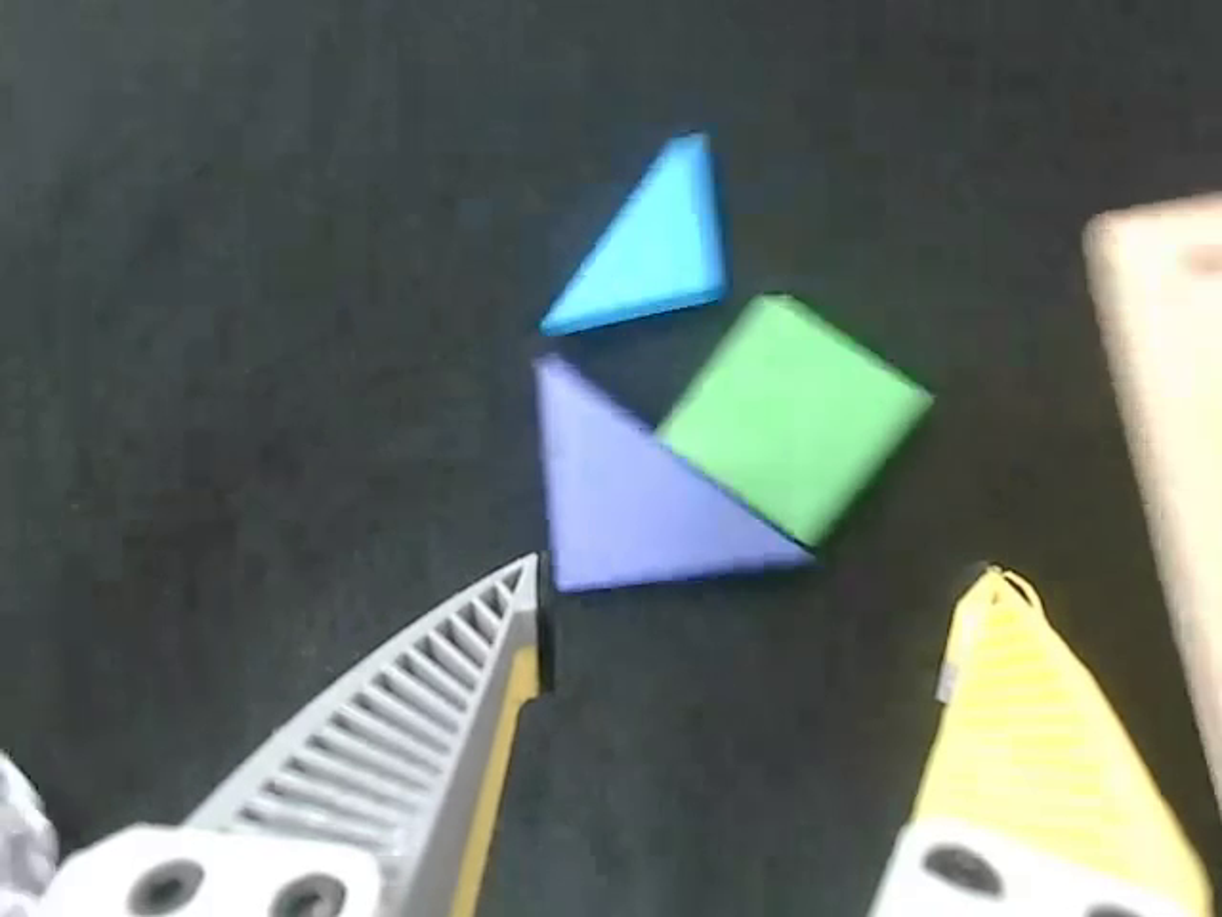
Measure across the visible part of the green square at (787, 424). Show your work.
True span ≈ 3.6 cm
Edge pixels: (735, 495), (851, 339)
Span in the image = √((851 - 735)² + (495 - 339)²) = 194 px
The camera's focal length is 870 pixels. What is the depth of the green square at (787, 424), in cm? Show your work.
Distance from the camera = focal length · true span / span in the image = 870 · 3.6 / 194 = 16.1 cm
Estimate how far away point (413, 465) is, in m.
0.18
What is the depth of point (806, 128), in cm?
18.0
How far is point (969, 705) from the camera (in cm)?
9.8
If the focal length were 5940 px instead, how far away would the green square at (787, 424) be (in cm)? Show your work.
Distance from the camera = focal length · true span / span in the image = 5940 · 3.6 / 194 = 110.2 cm
